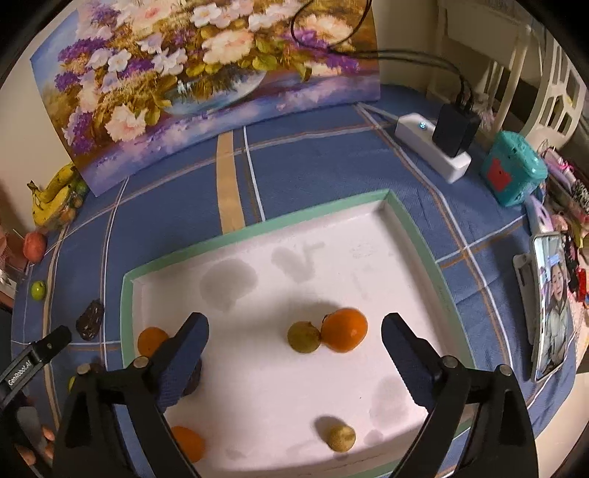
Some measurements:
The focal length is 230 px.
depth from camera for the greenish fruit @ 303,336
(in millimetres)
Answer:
154 millimetres.
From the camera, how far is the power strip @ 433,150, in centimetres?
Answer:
22.8 centimetres.
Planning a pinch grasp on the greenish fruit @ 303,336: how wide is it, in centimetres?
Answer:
2.5 centimetres.
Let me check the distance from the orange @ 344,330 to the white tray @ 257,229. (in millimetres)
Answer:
114 millimetres.
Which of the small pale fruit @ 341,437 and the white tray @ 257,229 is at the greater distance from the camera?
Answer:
The white tray.
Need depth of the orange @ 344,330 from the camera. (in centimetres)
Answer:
14.4 centimetres.
